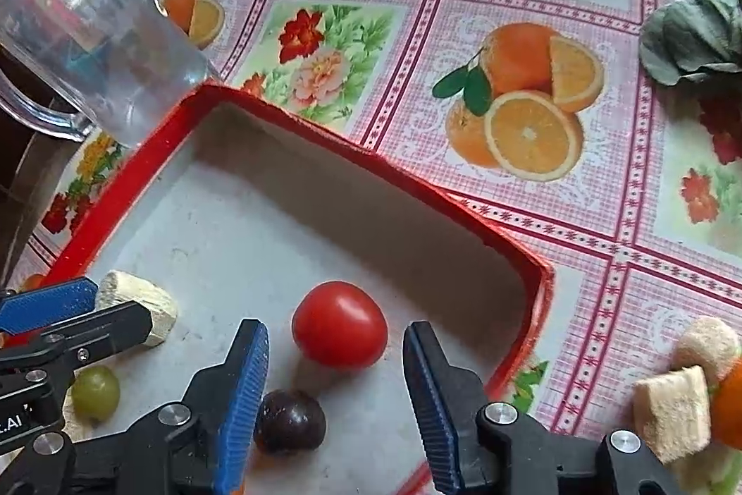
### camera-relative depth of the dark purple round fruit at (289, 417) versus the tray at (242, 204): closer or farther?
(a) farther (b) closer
(b)

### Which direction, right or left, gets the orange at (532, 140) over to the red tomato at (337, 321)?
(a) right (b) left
(b)

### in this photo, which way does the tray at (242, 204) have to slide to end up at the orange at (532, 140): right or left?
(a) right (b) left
(a)

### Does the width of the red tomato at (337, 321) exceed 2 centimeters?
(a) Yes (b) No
(a)

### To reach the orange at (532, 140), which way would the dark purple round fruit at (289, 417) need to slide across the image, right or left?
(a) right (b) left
(a)

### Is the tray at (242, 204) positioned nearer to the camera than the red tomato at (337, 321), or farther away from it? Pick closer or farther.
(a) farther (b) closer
(a)

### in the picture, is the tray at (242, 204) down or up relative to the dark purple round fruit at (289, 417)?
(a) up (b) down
(a)

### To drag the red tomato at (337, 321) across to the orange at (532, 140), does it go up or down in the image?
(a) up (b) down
(a)

